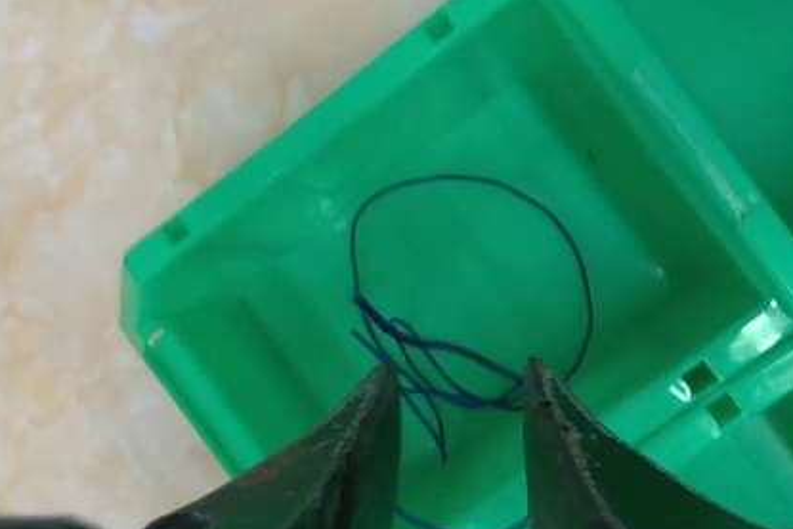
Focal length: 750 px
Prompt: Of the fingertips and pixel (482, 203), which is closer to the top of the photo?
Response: pixel (482, 203)

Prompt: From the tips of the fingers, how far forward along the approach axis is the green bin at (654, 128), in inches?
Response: 2.5

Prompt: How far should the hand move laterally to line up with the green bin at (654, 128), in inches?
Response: 1.8 to the right

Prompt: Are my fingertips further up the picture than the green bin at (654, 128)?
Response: no

